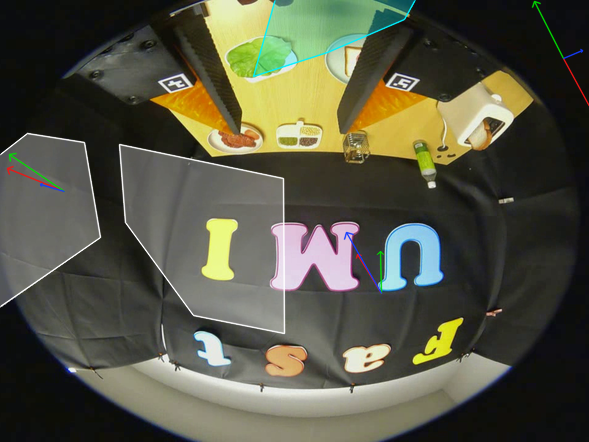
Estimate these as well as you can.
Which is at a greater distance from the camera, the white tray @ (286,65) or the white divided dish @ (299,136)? the white divided dish
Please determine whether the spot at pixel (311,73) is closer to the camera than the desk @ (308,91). yes
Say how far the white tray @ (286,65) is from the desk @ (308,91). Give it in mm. 120 mm
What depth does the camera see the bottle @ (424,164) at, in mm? 623 mm
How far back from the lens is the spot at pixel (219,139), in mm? 669 mm
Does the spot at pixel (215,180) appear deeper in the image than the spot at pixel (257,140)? yes
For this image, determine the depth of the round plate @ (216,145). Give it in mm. 695 mm
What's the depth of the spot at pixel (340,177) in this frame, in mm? 854 mm
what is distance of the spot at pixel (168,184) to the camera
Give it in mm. 876 mm
